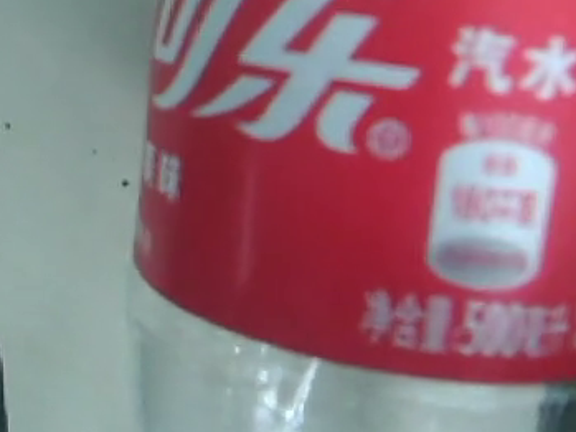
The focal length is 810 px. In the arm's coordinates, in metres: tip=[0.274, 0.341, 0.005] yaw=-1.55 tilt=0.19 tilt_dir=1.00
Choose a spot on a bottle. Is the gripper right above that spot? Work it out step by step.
Bottle: pixel (433, 9)
Going straight down, the gripper lands at: (270, 383)
Error right in the image ≈ 0.018 m
Error up in the image ≈ 0.057 m
Image right, in the arm's axes = (cos(yaw), sin(yaw)) = (cos(-1.55), sin(-1.55)) = (0.021, -1.000)
Image up, in the arm's axes = (-sin(yaw), cos(yaw)) = (1.000, 0.021)
Move = error right × image right + error up × image up = 0.018 × (0.021, -1.000) + 0.057 × (1.000, 0.021) = (0.057, -0.017) m
Target = tip + move = (0.274, 0.341) + (0.057, -0.017) = (0.331, 0.324) m
Distance to move = √(0.057² + (-0.017)²) = 0.059 m
Lined up (within 0.02 m)? 0.059 ≥ 0.02, so no
